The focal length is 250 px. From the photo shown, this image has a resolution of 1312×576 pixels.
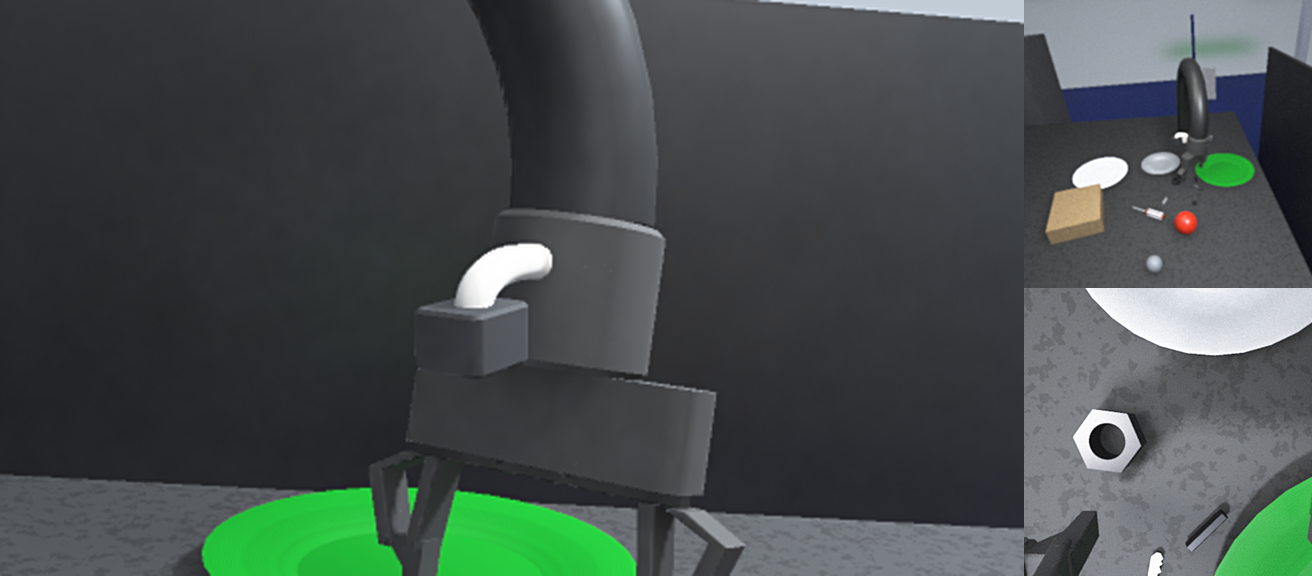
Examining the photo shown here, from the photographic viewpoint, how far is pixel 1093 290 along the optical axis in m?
0.13

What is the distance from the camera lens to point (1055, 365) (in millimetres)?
153

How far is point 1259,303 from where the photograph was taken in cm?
12.7

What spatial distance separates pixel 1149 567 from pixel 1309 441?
0.413 ft

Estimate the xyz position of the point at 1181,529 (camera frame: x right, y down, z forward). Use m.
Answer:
(0.008, 0.060, 0.153)

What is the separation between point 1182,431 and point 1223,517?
0.06 m

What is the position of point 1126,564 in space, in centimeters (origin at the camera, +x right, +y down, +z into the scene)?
(-2.6, 8.4, 15.9)

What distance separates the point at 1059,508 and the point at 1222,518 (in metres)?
0.10

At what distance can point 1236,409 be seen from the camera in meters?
0.14

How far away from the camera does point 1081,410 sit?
15.4 centimetres

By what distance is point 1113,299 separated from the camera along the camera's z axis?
0.13m

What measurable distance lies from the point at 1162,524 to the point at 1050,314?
14.2 centimetres

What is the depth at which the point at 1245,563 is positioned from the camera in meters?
0.14

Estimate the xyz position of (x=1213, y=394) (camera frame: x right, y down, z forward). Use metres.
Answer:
(0.027, -0.022, 0.144)

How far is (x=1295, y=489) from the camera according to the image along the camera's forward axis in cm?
12.8

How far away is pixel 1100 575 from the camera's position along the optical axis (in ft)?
0.53

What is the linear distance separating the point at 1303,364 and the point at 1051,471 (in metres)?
0.16
